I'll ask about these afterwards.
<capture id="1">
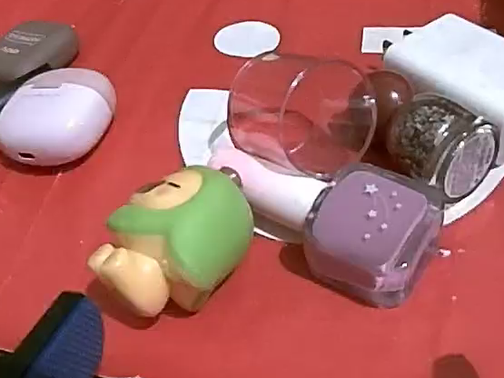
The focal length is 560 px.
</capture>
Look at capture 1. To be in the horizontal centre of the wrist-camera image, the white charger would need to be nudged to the left.
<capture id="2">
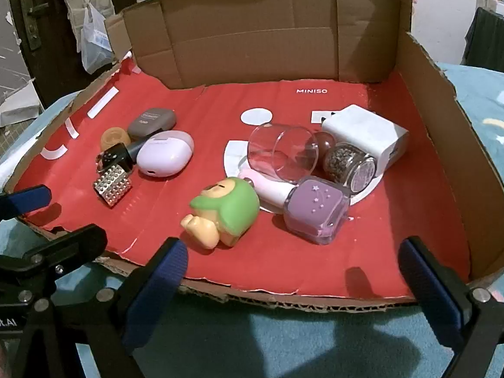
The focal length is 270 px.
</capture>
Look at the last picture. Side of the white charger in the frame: right.
